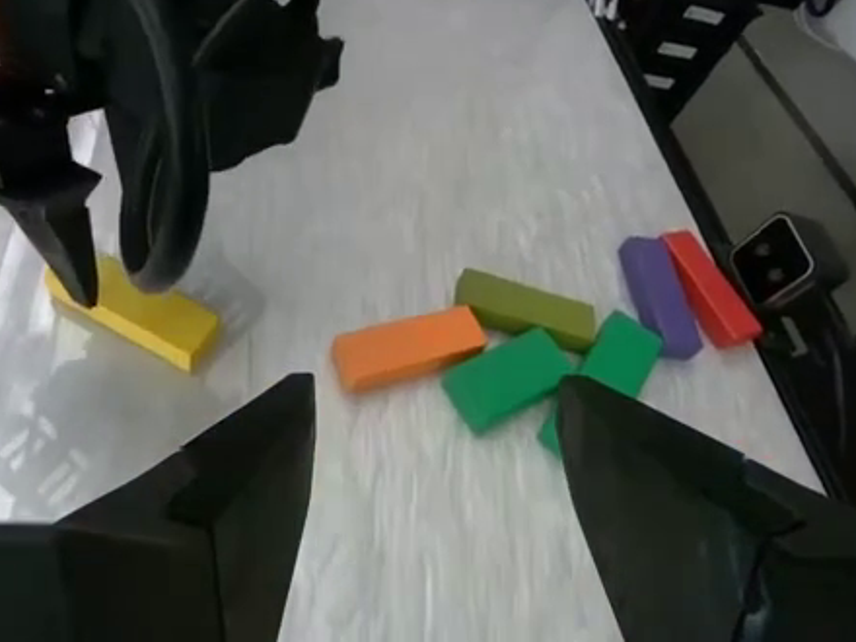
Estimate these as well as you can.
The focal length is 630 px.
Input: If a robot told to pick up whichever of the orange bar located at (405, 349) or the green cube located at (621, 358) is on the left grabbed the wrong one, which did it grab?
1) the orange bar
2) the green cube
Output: 2)
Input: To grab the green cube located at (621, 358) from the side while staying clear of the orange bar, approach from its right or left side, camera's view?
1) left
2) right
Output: 2)
